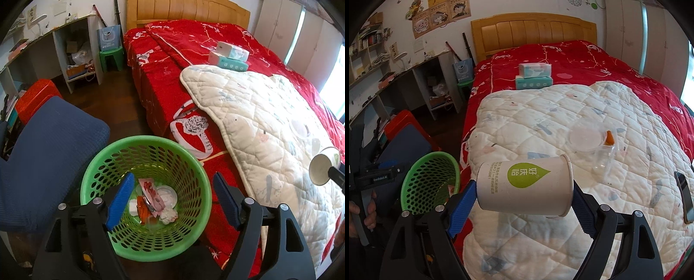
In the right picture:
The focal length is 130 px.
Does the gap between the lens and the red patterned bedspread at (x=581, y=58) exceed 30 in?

Yes.

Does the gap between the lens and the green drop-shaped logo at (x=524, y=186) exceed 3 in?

Yes.

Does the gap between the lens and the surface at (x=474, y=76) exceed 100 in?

No.

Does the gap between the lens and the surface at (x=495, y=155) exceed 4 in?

Yes.

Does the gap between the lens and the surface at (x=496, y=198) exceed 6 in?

No.

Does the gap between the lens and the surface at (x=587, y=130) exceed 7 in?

Yes.

